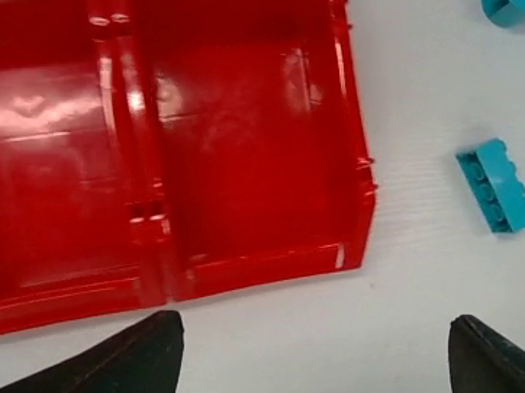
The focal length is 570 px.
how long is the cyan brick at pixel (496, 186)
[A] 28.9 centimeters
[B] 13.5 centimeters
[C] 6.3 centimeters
[C] 6.3 centimeters
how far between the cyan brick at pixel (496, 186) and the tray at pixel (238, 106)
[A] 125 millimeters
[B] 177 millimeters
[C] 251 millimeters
[B] 177 millimeters
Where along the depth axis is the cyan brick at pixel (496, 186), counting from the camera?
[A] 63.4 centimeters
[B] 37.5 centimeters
[B] 37.5 centimeters
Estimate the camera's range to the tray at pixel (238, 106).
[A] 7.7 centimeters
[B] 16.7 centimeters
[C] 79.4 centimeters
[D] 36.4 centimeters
[D] 36.4 centimeters
